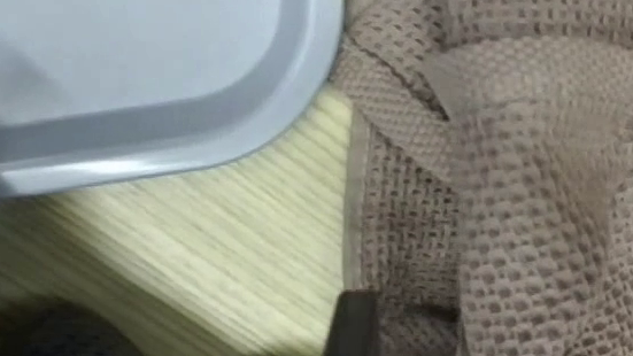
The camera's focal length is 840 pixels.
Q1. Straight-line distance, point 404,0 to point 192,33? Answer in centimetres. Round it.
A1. My estimate is 7 cm.

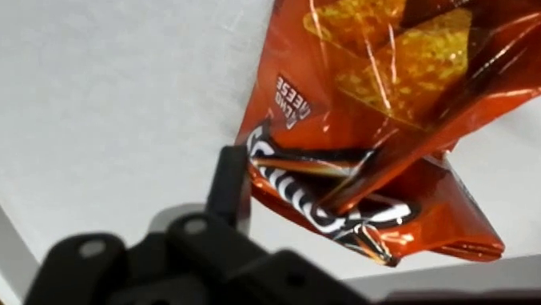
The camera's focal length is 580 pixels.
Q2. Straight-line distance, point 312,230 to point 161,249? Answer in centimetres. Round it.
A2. My estimate is 11 cm.

